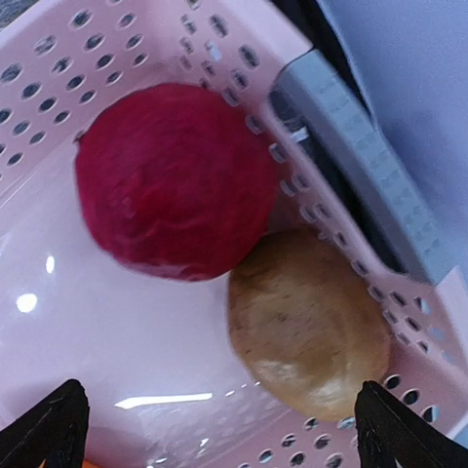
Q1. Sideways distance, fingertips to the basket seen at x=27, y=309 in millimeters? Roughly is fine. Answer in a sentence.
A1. Lining my fingers up with the basket takes a sideways move of 104 mm left.

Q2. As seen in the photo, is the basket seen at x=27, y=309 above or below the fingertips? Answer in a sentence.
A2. The basket seen at x=27, y=309 appears above the fingertips in the photo.

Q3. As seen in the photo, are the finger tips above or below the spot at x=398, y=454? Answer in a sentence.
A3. The finger tips appear above the spot at x=398, y=454 in the photo.

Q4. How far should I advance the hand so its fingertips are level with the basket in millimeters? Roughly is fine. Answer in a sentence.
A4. In the gripper's forward direction, the gap from the tips to the basket measures 61 mm.

